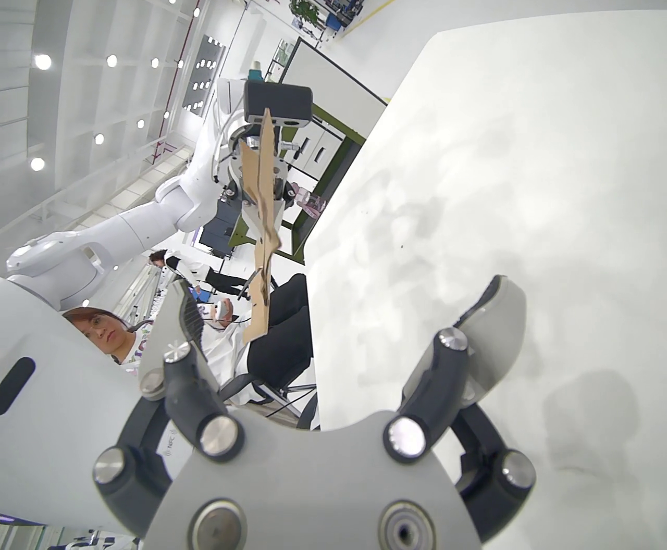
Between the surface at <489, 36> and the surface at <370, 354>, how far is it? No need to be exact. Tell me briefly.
About 51 cm apart.
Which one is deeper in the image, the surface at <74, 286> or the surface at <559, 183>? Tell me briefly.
The surface at <74, 286> is the more distant one.
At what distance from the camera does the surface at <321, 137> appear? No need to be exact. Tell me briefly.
170 cm, roughly.
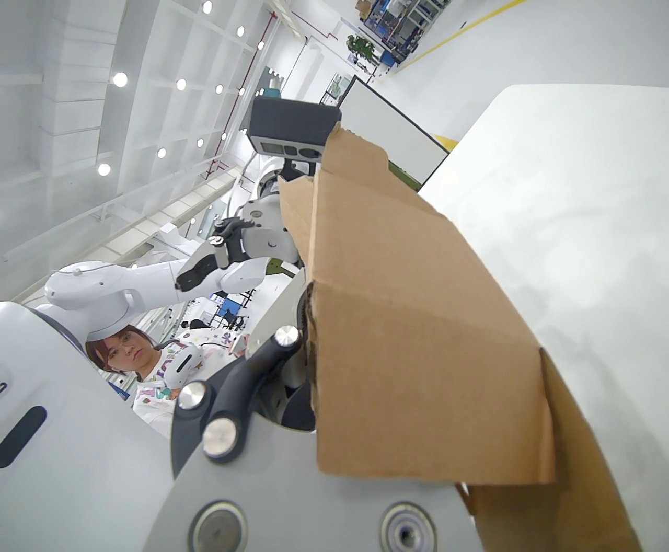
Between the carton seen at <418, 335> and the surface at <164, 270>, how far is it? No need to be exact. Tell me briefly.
About 55 cm apart.
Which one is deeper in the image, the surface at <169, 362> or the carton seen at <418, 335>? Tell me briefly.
The surface at <169, 362> is the more distant one.
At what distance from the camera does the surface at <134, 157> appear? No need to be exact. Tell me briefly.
471 cm, roughly.
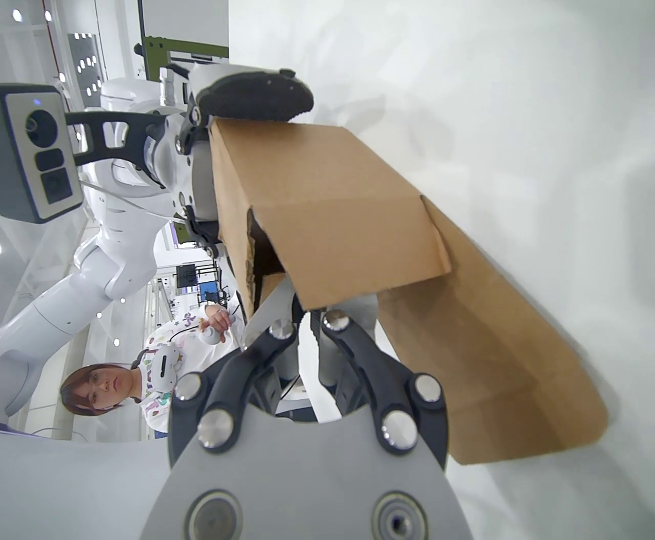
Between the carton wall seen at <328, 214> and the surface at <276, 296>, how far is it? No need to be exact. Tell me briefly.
About 4 cm apart.
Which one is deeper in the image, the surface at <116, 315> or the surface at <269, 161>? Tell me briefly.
The surface at <116, 315> is the more distant one.
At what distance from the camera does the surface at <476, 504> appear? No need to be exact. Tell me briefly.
11 cm, roughly.
